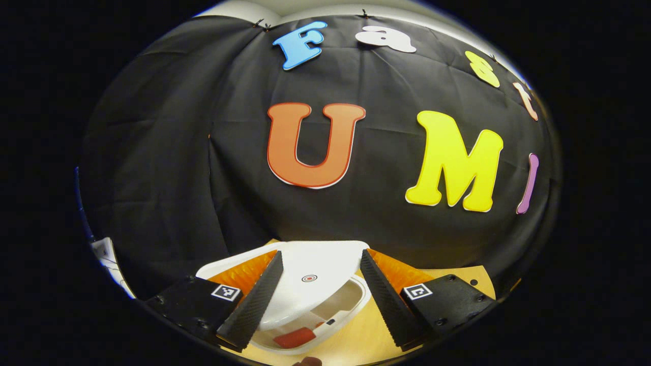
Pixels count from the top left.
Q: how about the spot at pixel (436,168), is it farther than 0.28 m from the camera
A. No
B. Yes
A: B
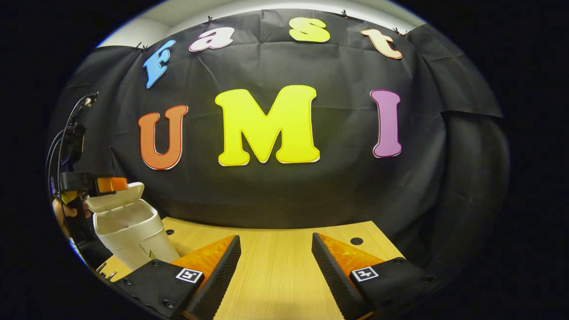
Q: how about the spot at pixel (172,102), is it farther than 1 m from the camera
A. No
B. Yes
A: A
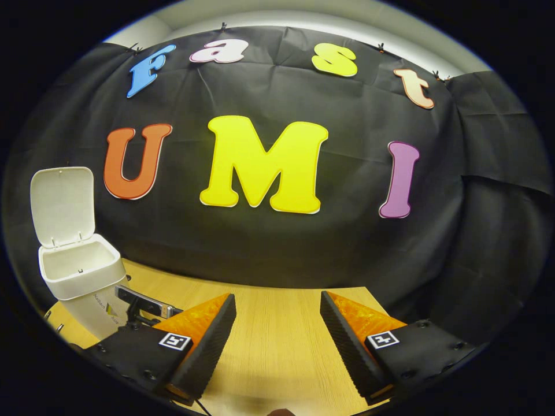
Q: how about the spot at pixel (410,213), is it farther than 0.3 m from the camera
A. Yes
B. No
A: A
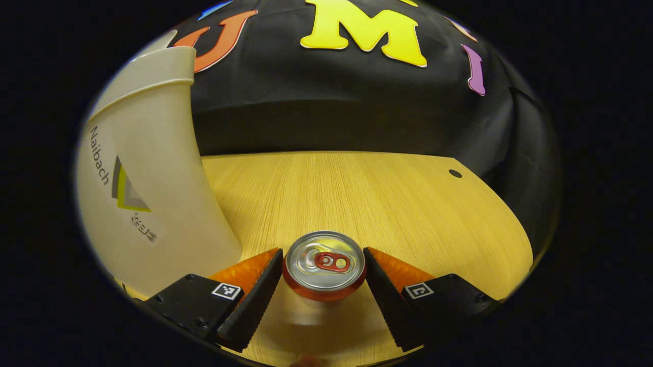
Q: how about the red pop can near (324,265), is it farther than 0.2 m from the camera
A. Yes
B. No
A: B
